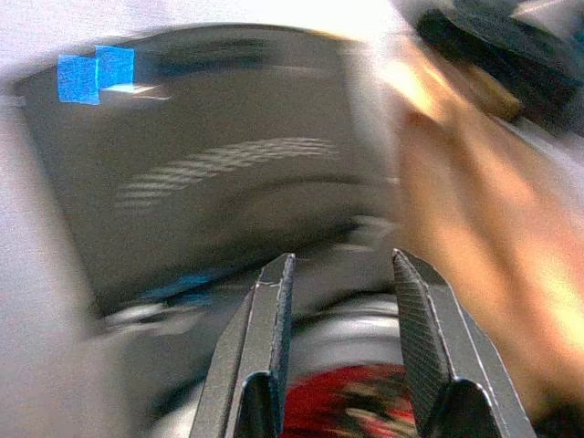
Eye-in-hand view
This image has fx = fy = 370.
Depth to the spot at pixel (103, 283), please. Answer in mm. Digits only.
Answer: 400
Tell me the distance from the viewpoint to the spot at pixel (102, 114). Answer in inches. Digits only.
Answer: 15.0
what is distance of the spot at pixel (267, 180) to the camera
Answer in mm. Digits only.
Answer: 486
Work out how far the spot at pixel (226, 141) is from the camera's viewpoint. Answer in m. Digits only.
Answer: 0.450
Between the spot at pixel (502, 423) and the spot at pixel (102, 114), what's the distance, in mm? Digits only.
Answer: 420
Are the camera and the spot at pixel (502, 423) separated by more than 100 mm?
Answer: no
